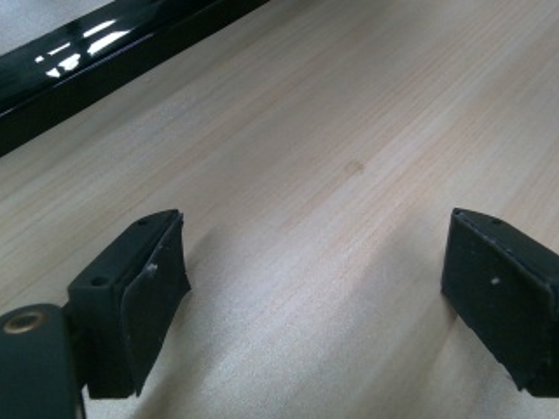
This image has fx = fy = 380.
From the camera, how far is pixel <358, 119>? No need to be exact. 0.14 m
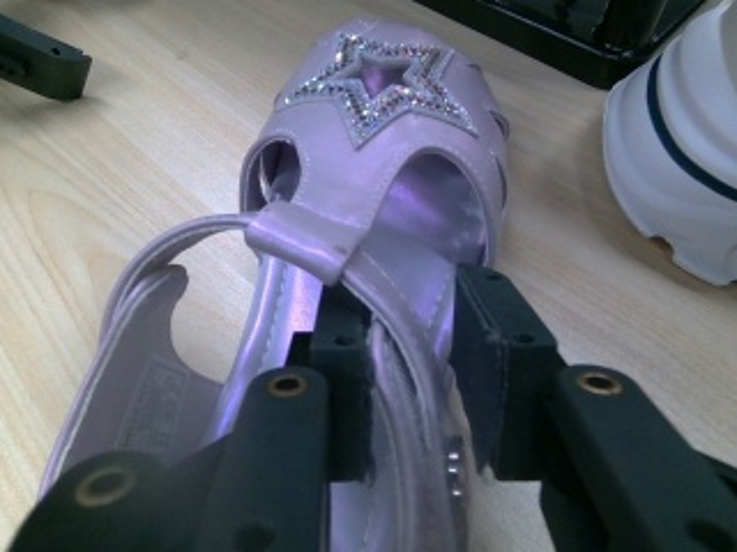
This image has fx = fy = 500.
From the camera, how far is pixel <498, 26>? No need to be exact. 0.19 m
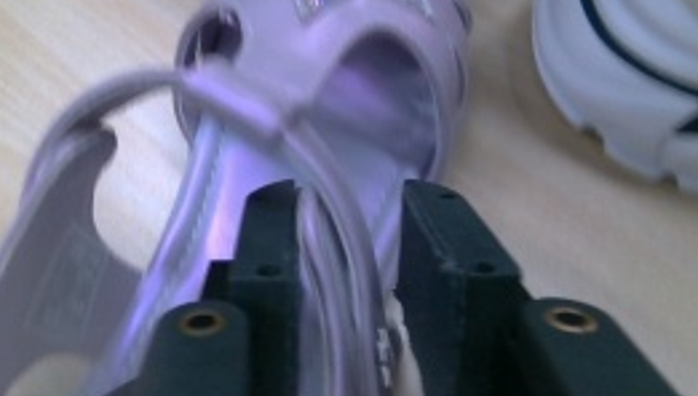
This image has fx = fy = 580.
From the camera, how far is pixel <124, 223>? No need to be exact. 0.15 m
